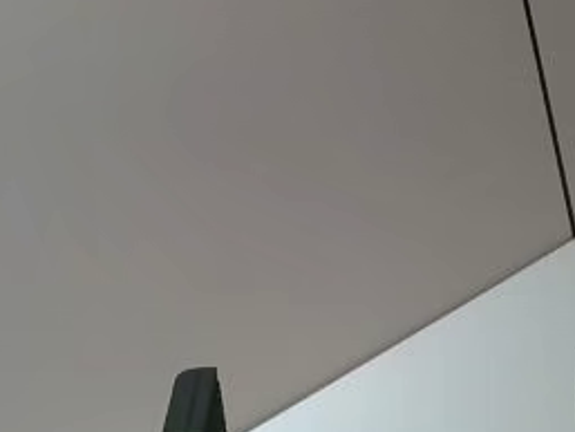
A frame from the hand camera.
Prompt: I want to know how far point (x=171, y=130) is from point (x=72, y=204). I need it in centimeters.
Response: 6.3cm.

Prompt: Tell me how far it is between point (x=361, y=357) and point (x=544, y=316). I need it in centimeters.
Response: 11.8cm.

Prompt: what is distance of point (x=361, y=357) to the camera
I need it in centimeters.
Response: 57.6cm.

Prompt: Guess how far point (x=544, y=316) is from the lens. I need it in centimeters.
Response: 55.5cm.

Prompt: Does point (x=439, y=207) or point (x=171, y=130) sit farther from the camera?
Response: Point (x=439, y=207).

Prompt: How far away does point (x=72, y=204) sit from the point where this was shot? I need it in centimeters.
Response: 47.0cm.

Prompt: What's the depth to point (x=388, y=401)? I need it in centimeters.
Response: 53.1cm.

